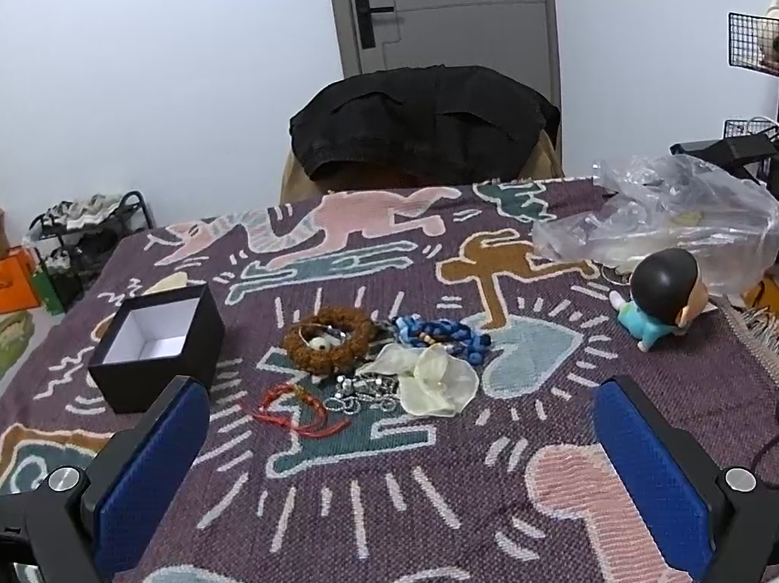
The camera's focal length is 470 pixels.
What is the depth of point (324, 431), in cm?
33.4
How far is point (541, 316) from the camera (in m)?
0.42
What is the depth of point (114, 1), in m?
1.50
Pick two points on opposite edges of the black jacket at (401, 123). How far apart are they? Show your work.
Actual size ~ 53.2 cm
Endpoints: (290, 121), (558, 127)
Apparent size = sqrt((558 - 290)**2 + (127 - 121)**2) = 268 px
